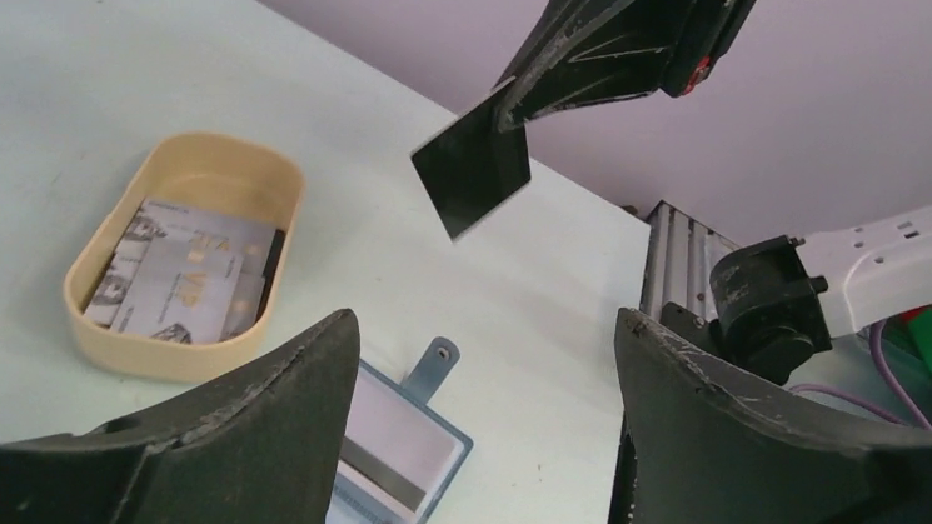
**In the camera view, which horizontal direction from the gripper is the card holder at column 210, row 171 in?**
left

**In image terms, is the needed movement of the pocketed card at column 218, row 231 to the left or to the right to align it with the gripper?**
right

